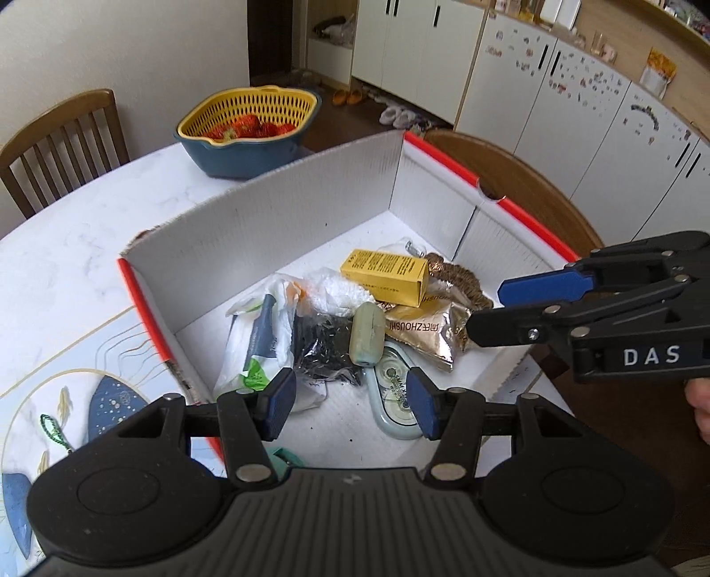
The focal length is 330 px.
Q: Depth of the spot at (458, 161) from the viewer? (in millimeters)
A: 518
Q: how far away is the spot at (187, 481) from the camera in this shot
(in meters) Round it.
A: 0.05
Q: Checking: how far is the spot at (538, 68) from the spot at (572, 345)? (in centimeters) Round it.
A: 179
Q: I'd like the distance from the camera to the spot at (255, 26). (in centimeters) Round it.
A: 201
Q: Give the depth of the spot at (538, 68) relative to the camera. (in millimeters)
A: 1169
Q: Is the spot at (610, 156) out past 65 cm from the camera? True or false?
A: true
